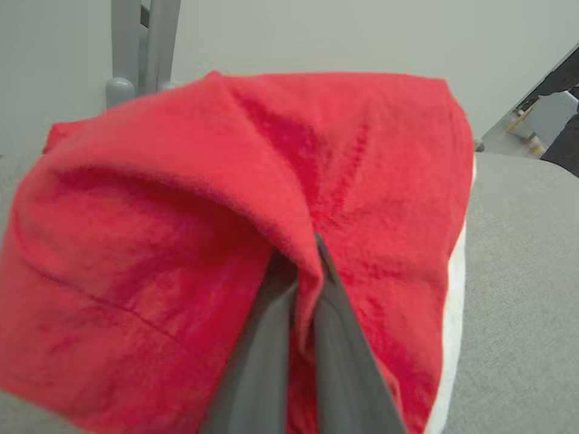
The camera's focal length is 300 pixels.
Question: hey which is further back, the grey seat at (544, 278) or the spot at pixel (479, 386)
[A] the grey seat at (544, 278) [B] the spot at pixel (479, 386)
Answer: A

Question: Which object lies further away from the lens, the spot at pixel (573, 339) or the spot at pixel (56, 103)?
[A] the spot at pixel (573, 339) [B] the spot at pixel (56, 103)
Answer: B

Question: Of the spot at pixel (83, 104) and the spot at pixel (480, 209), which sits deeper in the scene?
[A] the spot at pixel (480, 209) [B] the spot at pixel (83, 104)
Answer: B

